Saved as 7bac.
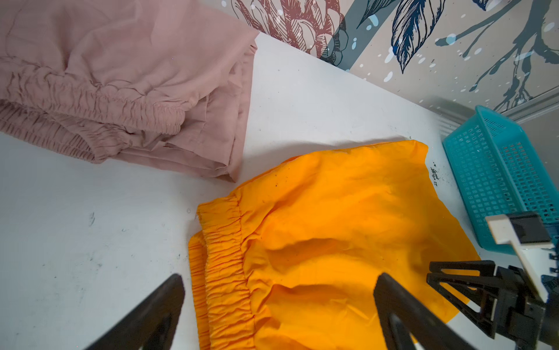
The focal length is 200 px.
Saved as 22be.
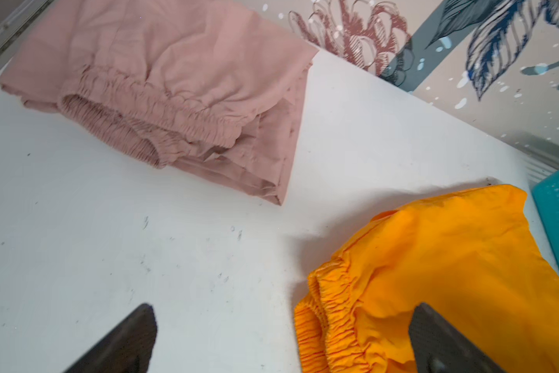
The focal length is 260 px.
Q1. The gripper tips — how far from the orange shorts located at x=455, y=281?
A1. 39.8 cm

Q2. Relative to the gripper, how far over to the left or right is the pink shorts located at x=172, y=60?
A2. left: 12.4 cm

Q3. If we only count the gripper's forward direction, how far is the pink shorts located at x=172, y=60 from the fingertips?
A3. 26.8 cm

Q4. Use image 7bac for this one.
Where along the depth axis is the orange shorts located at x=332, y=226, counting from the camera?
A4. 29.6 cm

